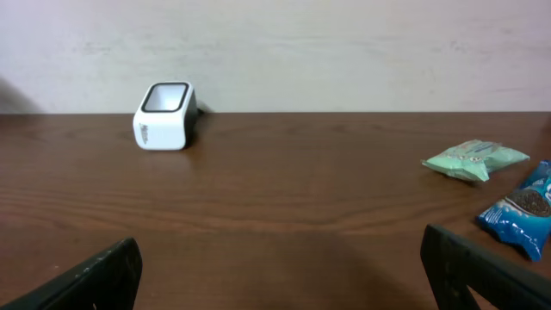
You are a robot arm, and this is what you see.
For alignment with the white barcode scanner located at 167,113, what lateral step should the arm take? left by 173 millimeters
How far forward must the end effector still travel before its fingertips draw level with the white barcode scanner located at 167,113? ~364 millimeters
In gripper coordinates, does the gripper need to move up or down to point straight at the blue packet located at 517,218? down
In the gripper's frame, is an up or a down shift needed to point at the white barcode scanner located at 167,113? down
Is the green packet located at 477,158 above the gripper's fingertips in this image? yes
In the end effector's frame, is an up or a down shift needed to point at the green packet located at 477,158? down
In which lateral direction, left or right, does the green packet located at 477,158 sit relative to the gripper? right
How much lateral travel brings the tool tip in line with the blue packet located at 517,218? right by 255 millimeters
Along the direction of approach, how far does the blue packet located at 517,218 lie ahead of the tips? ~165 millimeters
